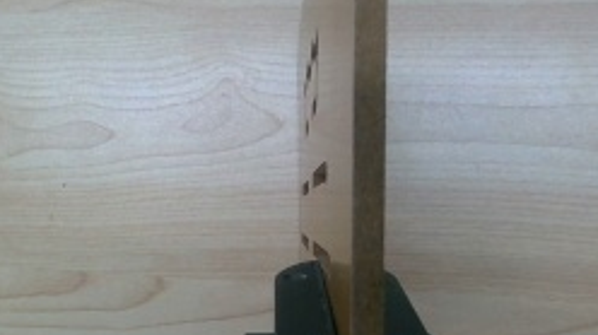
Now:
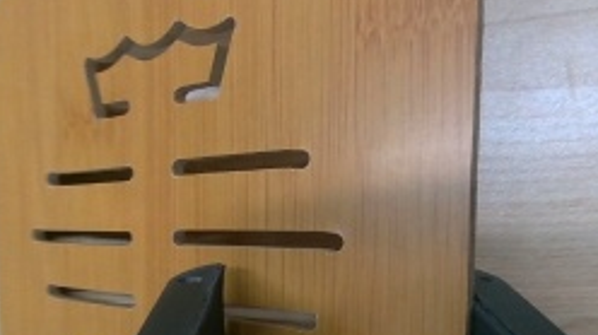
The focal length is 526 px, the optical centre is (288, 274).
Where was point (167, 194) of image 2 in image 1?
hidden
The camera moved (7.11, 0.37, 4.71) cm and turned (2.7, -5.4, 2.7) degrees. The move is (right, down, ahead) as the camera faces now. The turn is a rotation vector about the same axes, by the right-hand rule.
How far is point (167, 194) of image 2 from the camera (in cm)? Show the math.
In image 1: hidden, so can't triangulate
Estimated depth ≈ 11.8 cm
